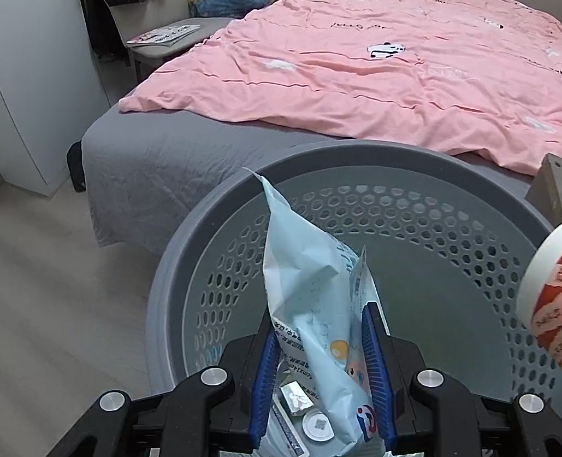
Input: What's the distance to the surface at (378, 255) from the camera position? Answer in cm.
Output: Looks like 29.9 centimetres.
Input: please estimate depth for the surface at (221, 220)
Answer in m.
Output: 0.203 metres from the camera.
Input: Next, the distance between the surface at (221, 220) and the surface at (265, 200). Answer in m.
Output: My estimate is 0.040 metres.
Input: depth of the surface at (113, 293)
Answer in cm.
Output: Roughly 91.8 centimetres from the viewpoint.
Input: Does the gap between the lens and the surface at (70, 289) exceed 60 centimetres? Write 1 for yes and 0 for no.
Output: 1
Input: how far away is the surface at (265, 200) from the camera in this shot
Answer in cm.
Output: Maybe 23.1 centimetres.
